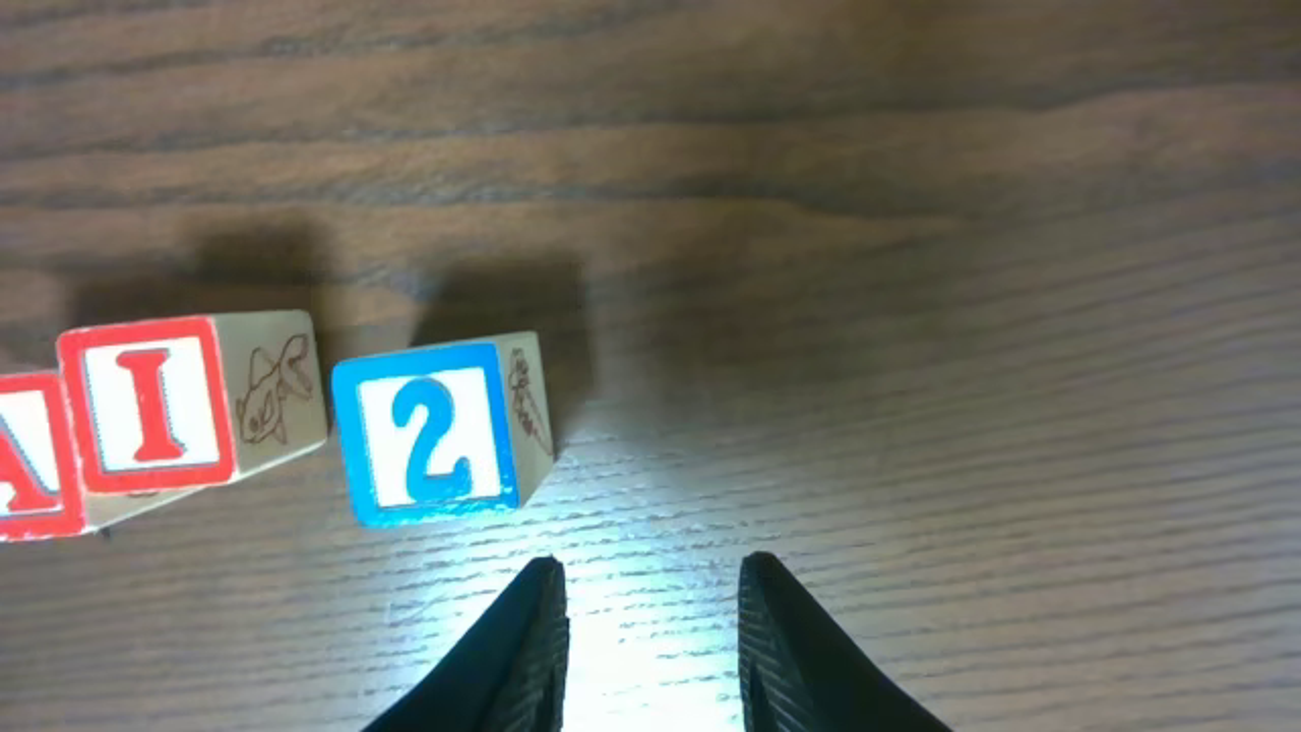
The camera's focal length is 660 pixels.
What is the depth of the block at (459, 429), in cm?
11.8
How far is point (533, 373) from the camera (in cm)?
13.1
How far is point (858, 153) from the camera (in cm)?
13.0
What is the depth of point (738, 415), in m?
0.137
